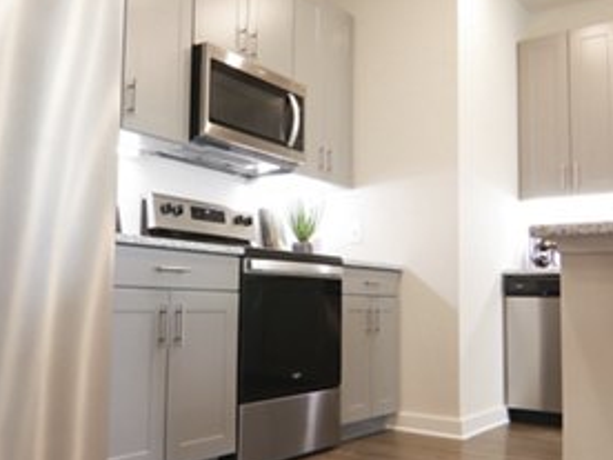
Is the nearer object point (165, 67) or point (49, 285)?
point (49, 285)

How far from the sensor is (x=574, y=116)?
4.66 meters

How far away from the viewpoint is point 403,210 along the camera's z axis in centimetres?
404

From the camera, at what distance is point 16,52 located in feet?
5.72

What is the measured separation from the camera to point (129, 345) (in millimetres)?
2291

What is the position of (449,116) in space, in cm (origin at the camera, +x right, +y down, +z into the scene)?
(81, -65, 393)

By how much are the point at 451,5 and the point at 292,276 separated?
2.00m

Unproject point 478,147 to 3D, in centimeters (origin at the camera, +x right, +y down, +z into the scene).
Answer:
(103, -50, 417)

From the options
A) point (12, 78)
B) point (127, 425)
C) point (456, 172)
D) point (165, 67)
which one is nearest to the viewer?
point (12, 78)

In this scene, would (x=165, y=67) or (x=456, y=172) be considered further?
(x=456, y=172)

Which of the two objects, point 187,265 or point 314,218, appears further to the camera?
point 314,218

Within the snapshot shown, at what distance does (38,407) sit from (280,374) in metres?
1.39

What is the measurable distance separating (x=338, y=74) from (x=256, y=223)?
111cm

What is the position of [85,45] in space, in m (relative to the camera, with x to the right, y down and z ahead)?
(-0.66, -0.54, 1.93)

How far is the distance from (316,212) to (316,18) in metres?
1.17

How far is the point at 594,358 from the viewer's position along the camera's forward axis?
6.50 feet

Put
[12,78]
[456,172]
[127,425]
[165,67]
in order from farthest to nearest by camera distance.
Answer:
[456,172], [165,67], [127,425], [12,78]

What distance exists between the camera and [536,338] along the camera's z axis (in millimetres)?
4219

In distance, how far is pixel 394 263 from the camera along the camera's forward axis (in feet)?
13.2

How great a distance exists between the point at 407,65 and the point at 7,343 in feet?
10.1

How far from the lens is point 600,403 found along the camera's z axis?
1960 millimetres

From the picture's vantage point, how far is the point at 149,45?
2.87 m

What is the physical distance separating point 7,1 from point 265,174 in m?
2.19
